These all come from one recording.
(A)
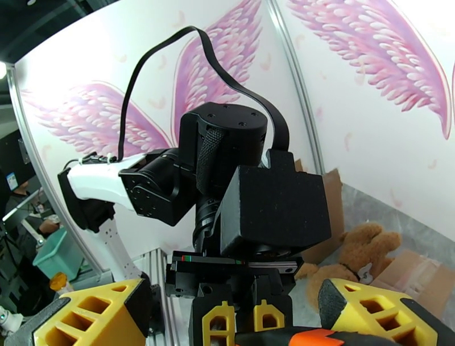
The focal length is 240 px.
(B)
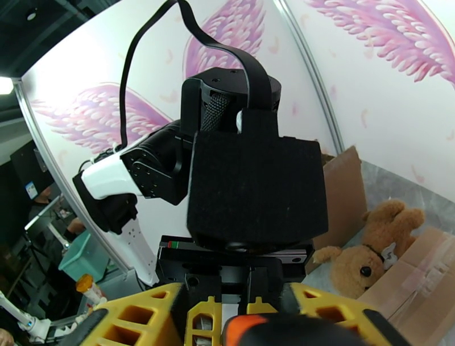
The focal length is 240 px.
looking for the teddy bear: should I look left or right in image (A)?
right
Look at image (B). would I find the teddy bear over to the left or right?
right
